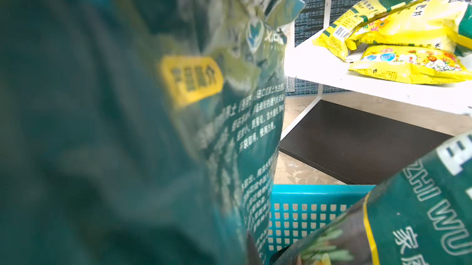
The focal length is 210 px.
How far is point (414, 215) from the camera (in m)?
0.11
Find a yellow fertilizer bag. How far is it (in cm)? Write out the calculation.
Pixel: (415, 65)
Opposite edges: (409, 83), (412, 46)
Size in pixels = sqrt((412 - 409)^2 + (83 - 46)^2) = 37 px
Real size ≈ 4.2 cm
Depth = focal length * real size / size in pixels = 210 * 4.2 / 37 = 23.8 cm
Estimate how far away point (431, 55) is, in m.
0.24
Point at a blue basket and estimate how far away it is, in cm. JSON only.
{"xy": [304, 206], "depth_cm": 25.2}
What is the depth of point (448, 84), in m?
0.24
